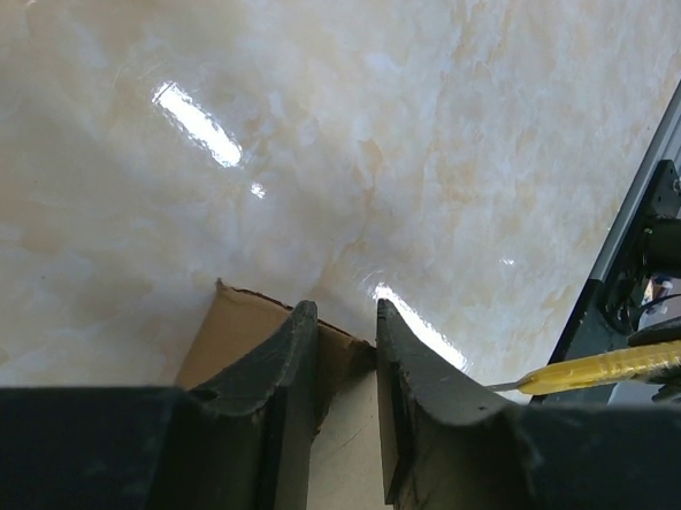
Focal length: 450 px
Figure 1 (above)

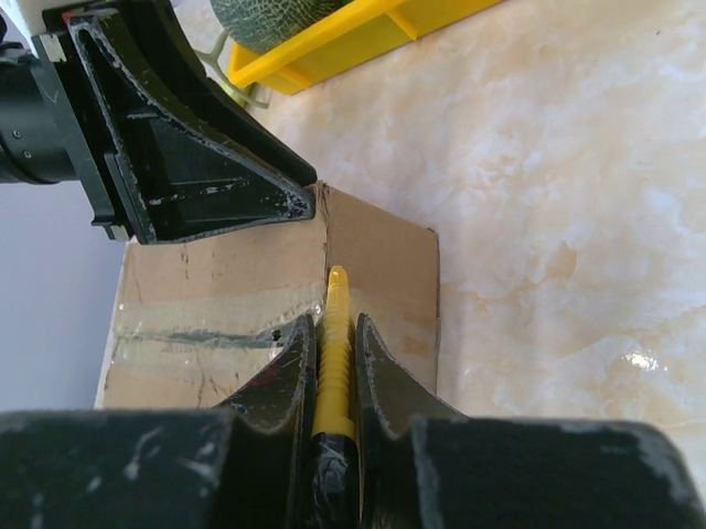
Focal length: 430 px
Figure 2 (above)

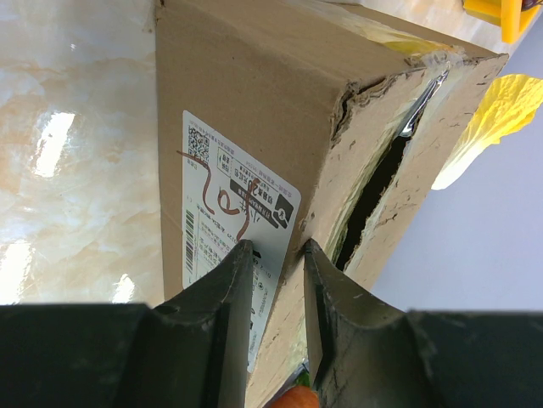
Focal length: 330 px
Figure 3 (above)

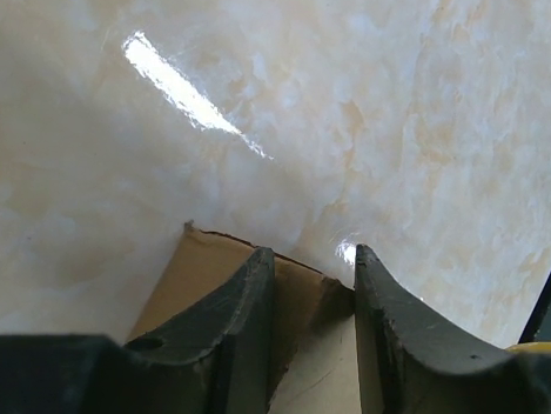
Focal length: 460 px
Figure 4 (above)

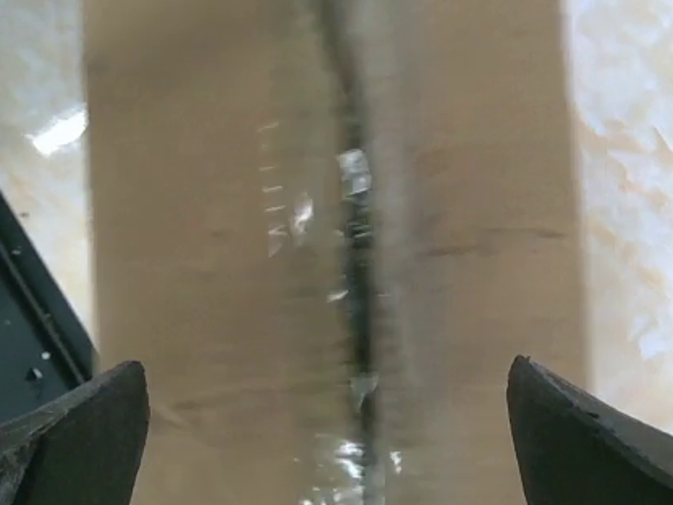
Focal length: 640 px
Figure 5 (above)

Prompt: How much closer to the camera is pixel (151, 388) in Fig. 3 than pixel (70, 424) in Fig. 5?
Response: 6.3 cm

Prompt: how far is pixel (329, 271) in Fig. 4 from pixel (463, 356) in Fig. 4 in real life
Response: 23.1 cm

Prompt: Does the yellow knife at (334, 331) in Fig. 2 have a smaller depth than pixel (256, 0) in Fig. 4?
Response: Yes

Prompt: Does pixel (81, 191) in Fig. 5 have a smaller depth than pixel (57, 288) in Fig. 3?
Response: No

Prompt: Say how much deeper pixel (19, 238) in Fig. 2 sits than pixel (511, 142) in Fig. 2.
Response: 38.2 cm

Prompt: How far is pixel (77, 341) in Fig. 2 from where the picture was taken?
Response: 71.1 cm

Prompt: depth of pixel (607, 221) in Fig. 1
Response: 44.5 cm

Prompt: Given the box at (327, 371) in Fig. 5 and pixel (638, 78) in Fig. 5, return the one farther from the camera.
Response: Pixel (638, 78) in Fig. 5

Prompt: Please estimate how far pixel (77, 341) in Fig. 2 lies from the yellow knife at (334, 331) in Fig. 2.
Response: 74.3 cm

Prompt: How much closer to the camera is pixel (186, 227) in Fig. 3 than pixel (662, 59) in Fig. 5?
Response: 14.5 cm

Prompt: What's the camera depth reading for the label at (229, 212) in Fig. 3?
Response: 15.1 cm

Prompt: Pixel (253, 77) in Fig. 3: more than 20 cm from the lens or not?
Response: No

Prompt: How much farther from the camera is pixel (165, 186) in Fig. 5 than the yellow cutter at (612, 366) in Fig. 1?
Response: 4.6 cm

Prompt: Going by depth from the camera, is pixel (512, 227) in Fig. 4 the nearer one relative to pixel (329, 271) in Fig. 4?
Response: No

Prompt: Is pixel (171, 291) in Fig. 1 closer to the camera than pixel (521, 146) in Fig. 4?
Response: Yes

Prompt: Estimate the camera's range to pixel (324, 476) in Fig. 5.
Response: 20.6 cm

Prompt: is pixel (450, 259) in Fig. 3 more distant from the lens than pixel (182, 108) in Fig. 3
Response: Yes

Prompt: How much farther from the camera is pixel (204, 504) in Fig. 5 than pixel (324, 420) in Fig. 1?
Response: 6.8 cm

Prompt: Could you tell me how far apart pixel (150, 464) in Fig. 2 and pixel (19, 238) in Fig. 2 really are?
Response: 79.3 cm

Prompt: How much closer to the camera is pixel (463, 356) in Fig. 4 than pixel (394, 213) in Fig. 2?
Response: 28.4 cm

